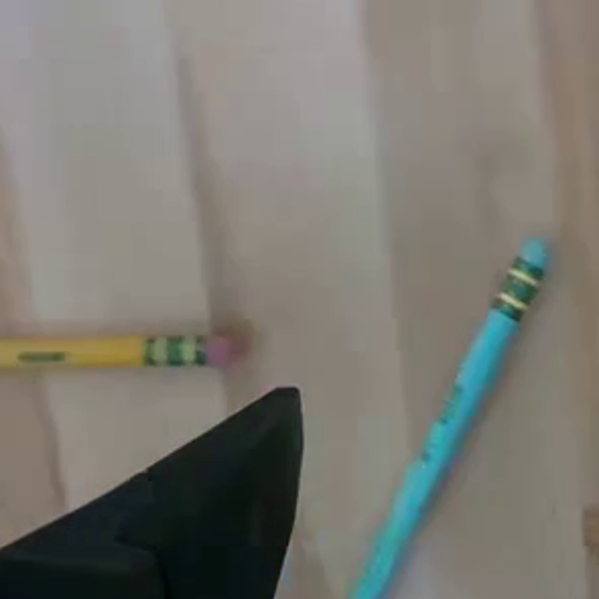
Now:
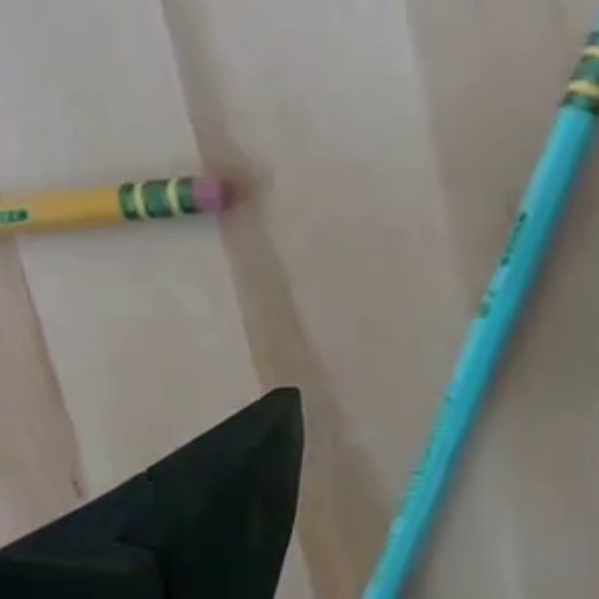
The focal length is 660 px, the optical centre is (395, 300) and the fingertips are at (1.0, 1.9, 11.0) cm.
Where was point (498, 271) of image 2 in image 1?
[437, 428]
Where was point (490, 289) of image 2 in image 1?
[430, 442]
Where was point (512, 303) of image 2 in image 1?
[446, 454]
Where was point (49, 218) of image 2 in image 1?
[81, 360]
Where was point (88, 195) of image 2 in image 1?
[116, 344]
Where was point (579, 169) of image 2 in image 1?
[502, 357]
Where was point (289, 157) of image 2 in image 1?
[282, 327]
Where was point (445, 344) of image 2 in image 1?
[390, 482]
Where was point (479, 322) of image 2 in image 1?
[420, 465]
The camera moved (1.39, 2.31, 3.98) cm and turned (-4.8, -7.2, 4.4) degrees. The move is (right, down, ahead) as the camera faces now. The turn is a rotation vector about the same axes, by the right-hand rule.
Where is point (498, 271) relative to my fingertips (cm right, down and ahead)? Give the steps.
Match in image 1: (437, 428)
Lens distortion: small
With the camera's turn undone = (437, 428) rotated by (4.8, 7.2, -4.4) degrees = (528, 366)
Disparity in y = 366 - 271 = 95 px
Pixels from centre = 366 - 300 = 66 px
Depth = (focal length * move down - pixels from centre * move ahead) / disparity = (660 * 2.31 - 66 * 3.98) / 95 = (1524.6 - 262.68) / 95 = 1261.92 / 95 = 13.3 cm
Right of the camera = (x - centre x) * depth / focal length = (498 - 395) * 13.3 / 660 = 2.1 cm
Down from the camera = (y - centre y) * depth / focal length = (271 - 300) * 13.3 / 660 = -0.6 cm
From the fingertips = (right, down, depth) - fingertips = (2.1, -0.6, 13.3) - (1.0, 1.9, 11.0) = (1.1, -2.5, 2.3) cm
If I closed now, would that point be between the fingertips? no
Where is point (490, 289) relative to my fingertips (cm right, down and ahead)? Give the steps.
Match in image 1: (430, 442)
Lens distortion: small
With the camera's turn undone = (430, 442) rotated by (4.8, 7.2, -4.4) degrees = (522, 380)
Disparity in y = 380 - 289 = 91 px
Pixels from centre = 380 - 300 = 80 px
Depth = (focal length * move down - pixels from centre * move ahead) / disparity = (660 * 2.31 - 80 * 3.98) / 91 = (1524.6 - 318.4) / 91 = 1206.2 / 91 = 13.3 cm
Right of the camera = (x - centre x) * depth / focal length = (490 - 395) * 13.3 / 660 = 1.9 cm
Down from the camera = (y - centre y) * depth / focal length = (289 - 300) * 13.3 / 660 = -0.2 cm
From the fingertips = (right, down, depth) - fingertips = (1.9, -0.2, 13.3) - (1.0, 1.9, 11.0) = (0.9, -2.1, 2.3) cm
If I closed now, would that point be between the fingertips? no
